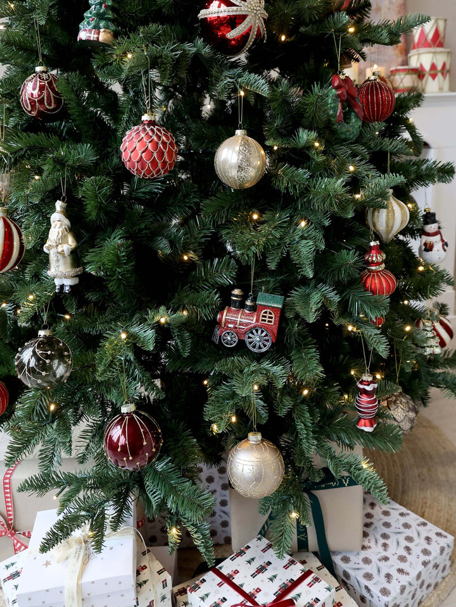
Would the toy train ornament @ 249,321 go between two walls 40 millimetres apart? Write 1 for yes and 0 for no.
0
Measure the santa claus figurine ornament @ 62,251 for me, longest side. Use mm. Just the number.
118
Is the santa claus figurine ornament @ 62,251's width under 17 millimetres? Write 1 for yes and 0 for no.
0
